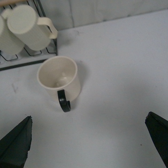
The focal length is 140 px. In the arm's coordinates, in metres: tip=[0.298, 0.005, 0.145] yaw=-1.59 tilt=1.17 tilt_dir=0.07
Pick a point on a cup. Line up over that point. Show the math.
Cup: pixel (59, 76)
Where the gripper would land: (96, 162)
Error right in the image ≈ -0.086 m
Error up in the image ≈ 0.219 m
Image right, in the arm's axes = (cos(yaw), sin(yaw)) = (cos(-1.59), sin(-1.59)) = (-0.019, -1.000)
Image up, in the arm's axes = (-sin(yaw), cos(yaw)) = (1.000, -0.019)
Move = error right * image right + error up * image up = -0.086 * (-0.019, -1.000) + 0.219 * (1.000, -0.019) = (0.221, 0.082) m
Target = tip + move = (0.298, 0.005) + (0.221, 0.082) = (0.519, 0.087) m
Length of the move = sqrt(0.221^2 + 0.082^2) = 0.236 m
Lined up to begin with (within 0.02 m)? 0.236 >= 0.02, so no
